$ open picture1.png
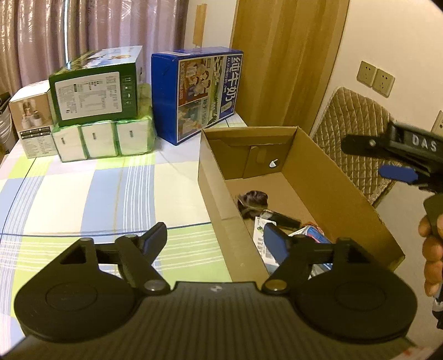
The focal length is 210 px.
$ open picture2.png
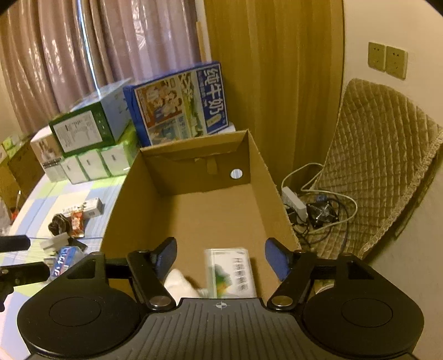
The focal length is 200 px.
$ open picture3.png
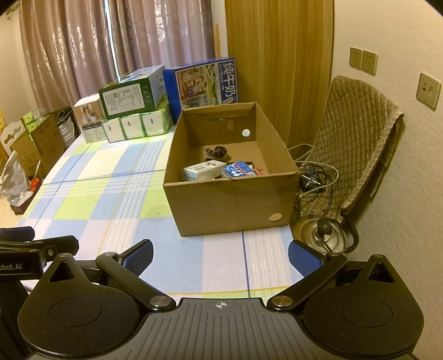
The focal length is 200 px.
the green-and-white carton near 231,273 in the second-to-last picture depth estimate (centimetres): 27.1
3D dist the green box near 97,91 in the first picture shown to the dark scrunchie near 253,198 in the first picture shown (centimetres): 37.7
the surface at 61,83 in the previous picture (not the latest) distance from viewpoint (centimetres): 108.8
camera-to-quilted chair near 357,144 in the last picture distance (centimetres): 63.4
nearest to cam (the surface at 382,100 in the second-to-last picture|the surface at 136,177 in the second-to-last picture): surface at 136,177 in the second-to-last picture
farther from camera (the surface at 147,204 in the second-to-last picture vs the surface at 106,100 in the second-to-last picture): surface at 106,100 in the second-to-last picture
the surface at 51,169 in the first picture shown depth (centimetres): 39.5
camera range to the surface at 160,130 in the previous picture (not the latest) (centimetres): 51.5
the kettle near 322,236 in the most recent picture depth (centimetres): 49.5
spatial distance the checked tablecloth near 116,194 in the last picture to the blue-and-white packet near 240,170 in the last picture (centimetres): 32.7
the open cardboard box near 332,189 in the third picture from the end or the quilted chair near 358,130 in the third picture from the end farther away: quilted chair
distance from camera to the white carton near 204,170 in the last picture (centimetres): 43.2
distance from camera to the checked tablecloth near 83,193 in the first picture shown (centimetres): 36.5
